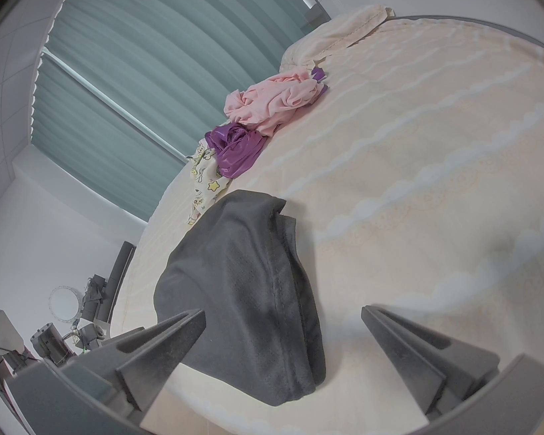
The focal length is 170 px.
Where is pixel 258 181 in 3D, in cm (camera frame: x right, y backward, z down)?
(-2.3, -27.8, -5.8)

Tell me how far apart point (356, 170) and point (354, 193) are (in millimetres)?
29

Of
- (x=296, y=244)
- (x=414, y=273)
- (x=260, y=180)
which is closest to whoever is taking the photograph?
(x=414, y=273)

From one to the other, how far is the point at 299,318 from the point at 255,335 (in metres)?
0.033

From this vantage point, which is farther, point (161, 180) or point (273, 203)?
point (161, 180)

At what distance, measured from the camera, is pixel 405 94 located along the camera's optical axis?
15.4cm

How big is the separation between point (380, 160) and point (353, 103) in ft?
0.475

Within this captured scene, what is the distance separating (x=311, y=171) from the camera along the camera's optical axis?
7.84 inches

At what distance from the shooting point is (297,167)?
224 millimetres

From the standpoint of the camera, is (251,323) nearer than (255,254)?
Yes

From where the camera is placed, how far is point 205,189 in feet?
1.096

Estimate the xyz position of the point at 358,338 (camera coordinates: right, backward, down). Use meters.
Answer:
(0.052, -0.084, 0.073)

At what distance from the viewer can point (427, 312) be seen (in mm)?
66

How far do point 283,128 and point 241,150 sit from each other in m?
0.099

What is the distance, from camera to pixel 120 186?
75.86 inches

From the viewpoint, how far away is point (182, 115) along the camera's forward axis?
55.26 inches

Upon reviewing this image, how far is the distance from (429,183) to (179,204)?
28.83 inches

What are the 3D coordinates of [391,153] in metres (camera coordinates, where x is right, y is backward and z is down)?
(0.109, -0.133, -0.059)

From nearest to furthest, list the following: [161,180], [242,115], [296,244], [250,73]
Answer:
[296,244] < [242,115] < [250,73] < [161,180]

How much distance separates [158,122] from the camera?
1413mm

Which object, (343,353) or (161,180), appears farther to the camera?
(161,180)

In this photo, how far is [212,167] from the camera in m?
0.366

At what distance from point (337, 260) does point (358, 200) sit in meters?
0.054
